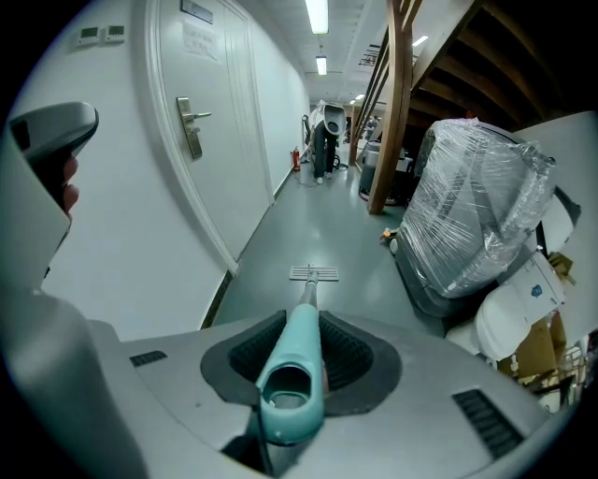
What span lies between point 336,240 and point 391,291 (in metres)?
0.72

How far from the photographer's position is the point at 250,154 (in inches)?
51.19

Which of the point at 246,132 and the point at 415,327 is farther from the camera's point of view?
the point at 246,132

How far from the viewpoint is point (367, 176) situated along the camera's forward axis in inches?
71.33

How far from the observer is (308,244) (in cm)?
144.3

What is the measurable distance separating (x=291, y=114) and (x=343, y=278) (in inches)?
136.57

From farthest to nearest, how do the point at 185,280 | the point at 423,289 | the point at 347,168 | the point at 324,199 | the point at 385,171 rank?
the point at 347,168, the point at 324,199, the point at 385,171, the point at 423,289, the point at 185,280

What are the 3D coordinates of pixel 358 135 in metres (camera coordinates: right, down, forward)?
(1.282, -2.414, 2.620)

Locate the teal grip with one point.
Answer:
[291,375]

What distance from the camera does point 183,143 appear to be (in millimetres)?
567

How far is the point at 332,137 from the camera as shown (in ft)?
6.90

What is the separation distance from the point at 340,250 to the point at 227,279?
1081 millimetres

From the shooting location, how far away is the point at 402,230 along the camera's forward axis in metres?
1.11

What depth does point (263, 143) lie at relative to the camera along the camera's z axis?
1.45 metres

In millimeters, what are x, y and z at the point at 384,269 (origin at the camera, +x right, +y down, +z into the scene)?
(758, 252, 1173)

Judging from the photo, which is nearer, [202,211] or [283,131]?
[202,211]

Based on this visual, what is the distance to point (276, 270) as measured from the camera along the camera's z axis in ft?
4.05

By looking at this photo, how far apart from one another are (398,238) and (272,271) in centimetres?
120.3
